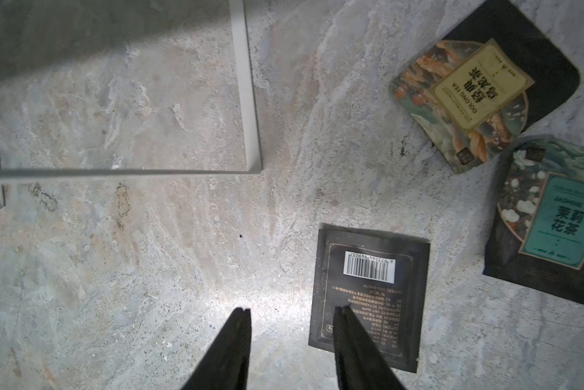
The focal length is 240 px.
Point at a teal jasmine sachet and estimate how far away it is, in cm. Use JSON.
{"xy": [562, 224], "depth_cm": 14.9}
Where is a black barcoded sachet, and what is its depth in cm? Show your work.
Position in the image: (367, 298)
Opposite edges: (313, 292), (423, 304)
Size in pixels = sqrt((423 - 313)**2 + (304 - 292)**2) = 111 px
True size ~ 8.0 cm
Depth = focal length * true size / size in pixels = 240 * 8.0 / 111 = 17.3 cm
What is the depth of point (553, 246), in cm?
15.1
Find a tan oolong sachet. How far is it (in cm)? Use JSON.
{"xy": [462, 84], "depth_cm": 15.8}
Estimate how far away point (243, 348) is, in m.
0.089
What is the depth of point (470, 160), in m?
0.159
